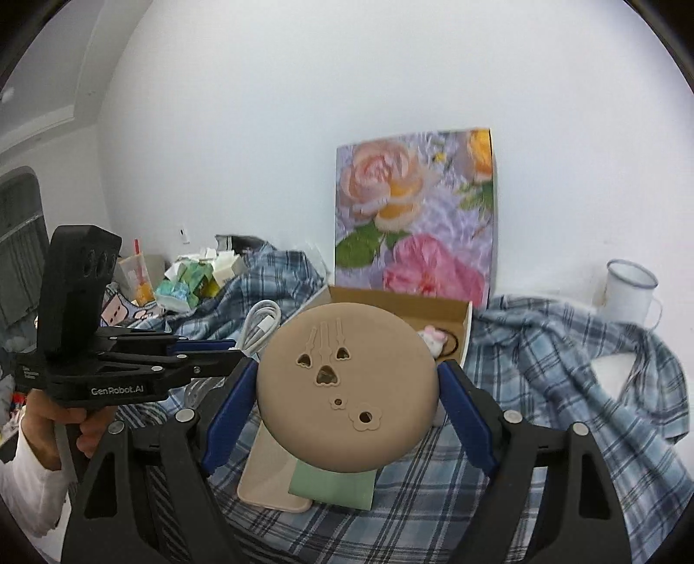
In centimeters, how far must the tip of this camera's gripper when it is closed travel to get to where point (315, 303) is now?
30.0

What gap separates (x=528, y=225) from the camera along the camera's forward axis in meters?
0.39

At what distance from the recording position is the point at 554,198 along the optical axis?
339 mm

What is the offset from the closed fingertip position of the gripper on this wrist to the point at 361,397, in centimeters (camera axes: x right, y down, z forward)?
(0.5, 0.4, -3.3)

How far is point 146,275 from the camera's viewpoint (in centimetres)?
60.9

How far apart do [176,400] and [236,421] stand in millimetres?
322

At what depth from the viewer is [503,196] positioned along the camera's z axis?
39.1 cm

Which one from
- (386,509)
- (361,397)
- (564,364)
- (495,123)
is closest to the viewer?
(361,397)

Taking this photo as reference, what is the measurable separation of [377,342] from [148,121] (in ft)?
4.95

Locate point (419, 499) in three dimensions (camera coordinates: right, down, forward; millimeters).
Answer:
(61, 176, 166)

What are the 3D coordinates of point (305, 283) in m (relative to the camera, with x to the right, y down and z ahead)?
(-0.075, -0.012, 0.486)

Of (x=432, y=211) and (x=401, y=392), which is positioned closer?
(x=401, y=392)

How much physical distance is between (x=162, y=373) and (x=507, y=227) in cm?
51.7

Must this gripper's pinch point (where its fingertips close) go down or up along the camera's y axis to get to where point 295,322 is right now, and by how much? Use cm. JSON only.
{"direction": "up", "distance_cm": 2.2}

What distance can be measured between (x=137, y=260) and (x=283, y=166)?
19.05 inches

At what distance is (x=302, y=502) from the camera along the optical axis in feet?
0.58

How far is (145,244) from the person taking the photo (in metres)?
1.33

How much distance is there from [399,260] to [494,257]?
0.621 ft

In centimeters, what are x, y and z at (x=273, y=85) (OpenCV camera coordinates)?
(-18.2, -50.9, 50.2)

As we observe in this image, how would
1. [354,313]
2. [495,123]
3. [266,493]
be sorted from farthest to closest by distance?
[495,123] > [266,493] > [354,313]

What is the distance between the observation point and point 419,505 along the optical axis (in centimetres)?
16.1

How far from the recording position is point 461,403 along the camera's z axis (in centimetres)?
8.4

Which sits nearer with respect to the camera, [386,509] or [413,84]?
[386,509]

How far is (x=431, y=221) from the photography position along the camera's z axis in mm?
404

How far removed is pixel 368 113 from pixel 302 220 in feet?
1.00

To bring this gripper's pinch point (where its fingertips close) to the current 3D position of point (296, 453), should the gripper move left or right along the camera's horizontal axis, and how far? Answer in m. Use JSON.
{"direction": "left", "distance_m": 0.020}
